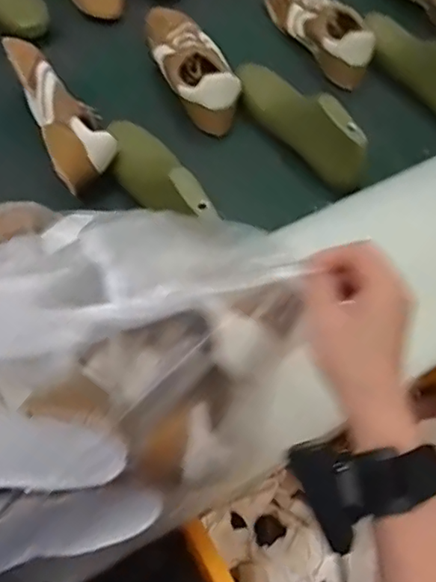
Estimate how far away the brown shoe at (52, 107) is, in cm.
74.5
